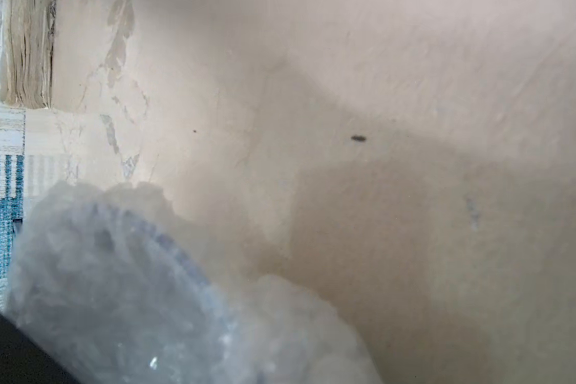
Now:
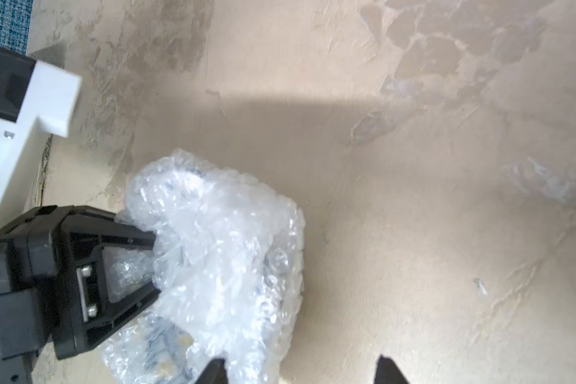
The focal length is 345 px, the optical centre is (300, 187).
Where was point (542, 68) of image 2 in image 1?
out of view
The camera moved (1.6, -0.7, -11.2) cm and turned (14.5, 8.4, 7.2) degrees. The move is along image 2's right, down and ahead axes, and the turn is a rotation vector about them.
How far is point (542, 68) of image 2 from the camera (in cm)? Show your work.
Match in image 1: out of view, so can't triangulate
Estimated depth ≈ 14.2 cm
